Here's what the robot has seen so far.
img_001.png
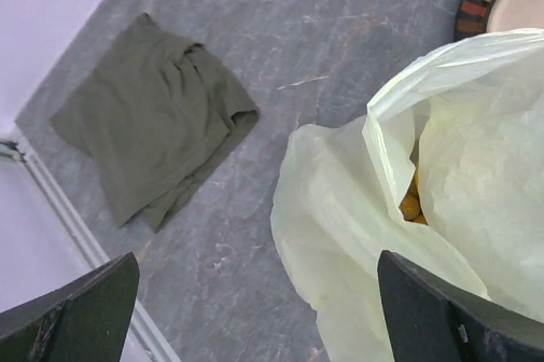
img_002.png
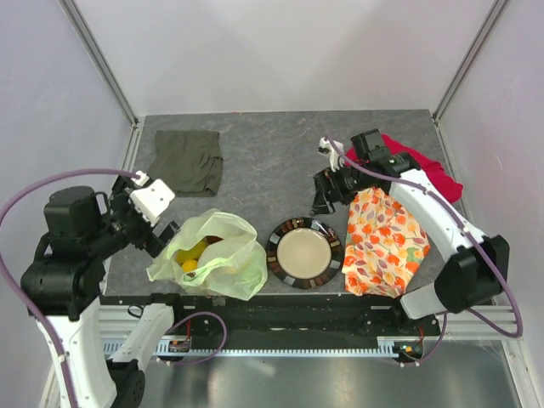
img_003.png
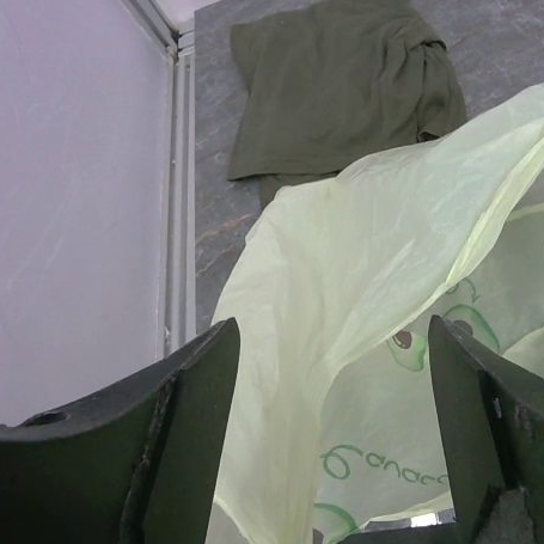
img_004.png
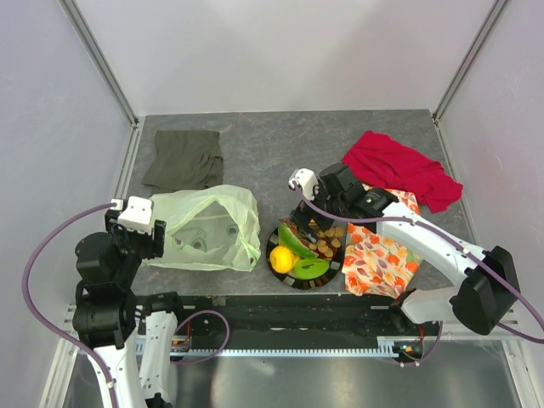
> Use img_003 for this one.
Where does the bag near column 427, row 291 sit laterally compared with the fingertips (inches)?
right: 2
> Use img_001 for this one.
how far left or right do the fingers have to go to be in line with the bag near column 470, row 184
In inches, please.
right: 5
